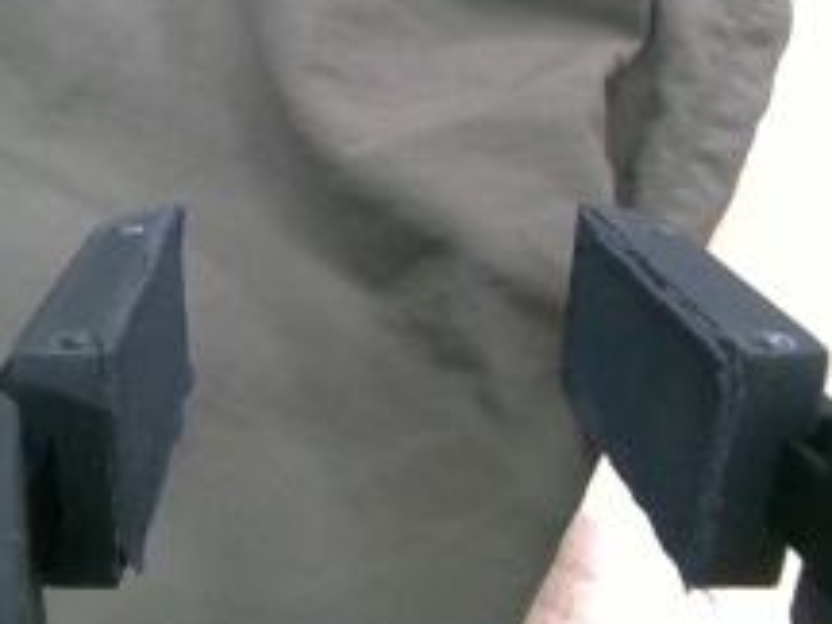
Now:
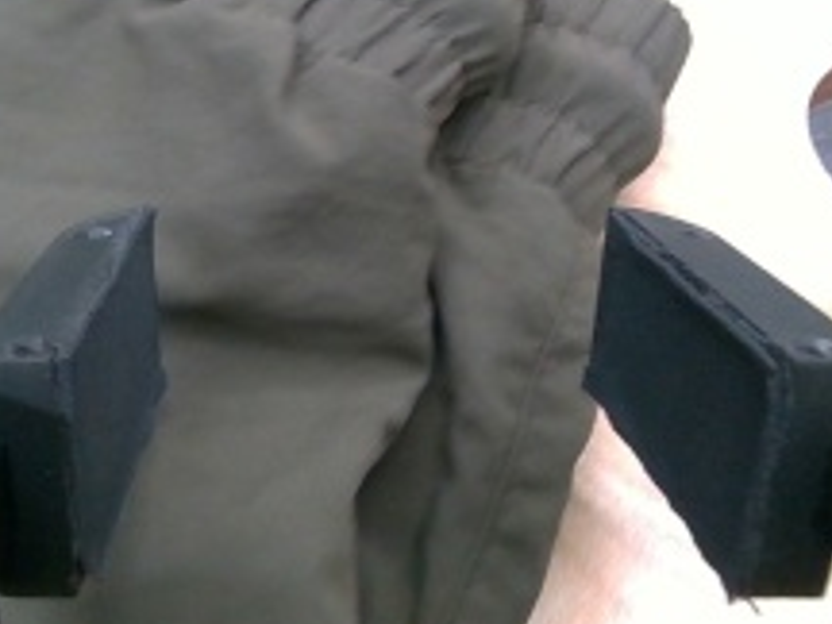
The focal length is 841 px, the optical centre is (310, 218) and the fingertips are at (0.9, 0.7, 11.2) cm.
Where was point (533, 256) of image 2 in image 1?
out of view
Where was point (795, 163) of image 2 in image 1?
out of view
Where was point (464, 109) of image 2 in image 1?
out of view
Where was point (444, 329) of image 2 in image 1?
[660, 4]
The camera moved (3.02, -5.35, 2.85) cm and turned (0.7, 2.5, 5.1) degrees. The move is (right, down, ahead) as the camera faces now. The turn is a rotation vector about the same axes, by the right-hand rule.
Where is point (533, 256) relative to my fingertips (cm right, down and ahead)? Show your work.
Match in image 1: out of view, so can't triangulate
Depth ≈ 11.5 cm
Right of the camera = (x - centre x) * depth / focal length = (533 - 310) * 11.5 / 841 = 3.0 cm
Down from the camera = (y - centre y) * depth / focal length = (256 - 218) * 11.5 / 841 = 0.5 cm
From the fingertips = (right, down, depth) - fingertips = (3.0, 0.5, 11.5) - (0.9, 0.7, 11.2) = (2.1, -0.2, 0.3) cm
If I closed now, would that point be between the fingertips? maybe
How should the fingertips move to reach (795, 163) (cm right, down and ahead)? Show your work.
Match in image 1: out of view, so can't triangulate
Depth ≈ 15.2 cm
Right of the camera = (x - centre x) * depth / focal length = (795 - 310) * 15.2 / 841 = 8.8 cm
Down from the camera = (y - centre y) * depth / focal length = (163 - 218) * 15.2 / 841 = -1.0 cm
From the fingertips = (right, down, depth) - fingertips = (8.8, -1.0, 15.2) - (0.9, 0.7, 11.2) = (7.9, -1.7, 4.0) cm
If I closed now, would that point be between the fingertips? no
